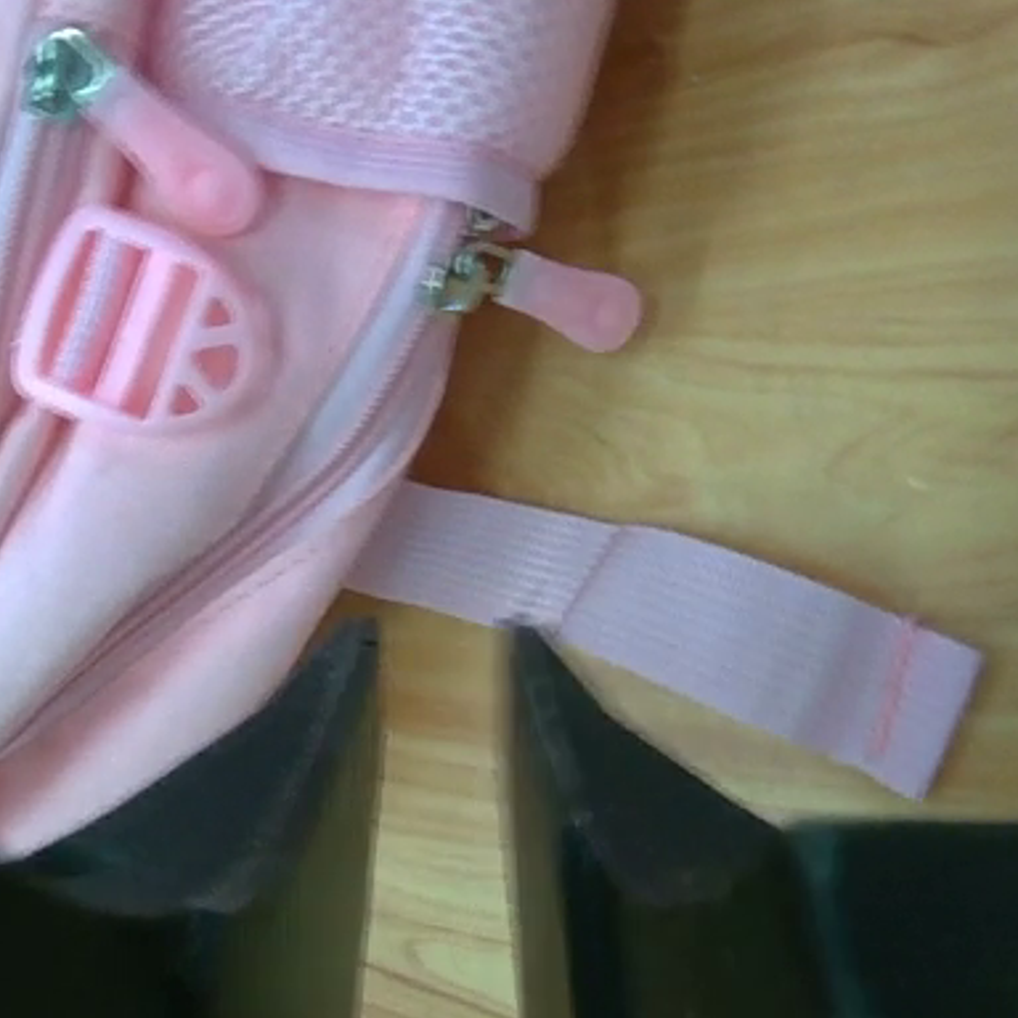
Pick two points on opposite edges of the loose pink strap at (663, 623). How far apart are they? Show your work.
True size ≈ 2.7 cm
Edges: (644, 676), (695, 540)
Apparent size = √((695 − 644)² + (676 − 540)²) = 145 px
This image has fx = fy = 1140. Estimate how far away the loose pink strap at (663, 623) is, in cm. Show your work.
Distance from the camera = focal length × true size ÷ apparent size = 1140 × 2.7 ÷ 145 = 21.2 cm
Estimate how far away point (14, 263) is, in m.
0.19
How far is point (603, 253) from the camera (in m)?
0.23
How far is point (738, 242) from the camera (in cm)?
21.0
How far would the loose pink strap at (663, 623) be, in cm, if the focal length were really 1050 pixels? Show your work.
Distance from the camera = focal length × true size ÷ apparent size = 1050 × 2.7 ÷ 145 = 19.6 cm
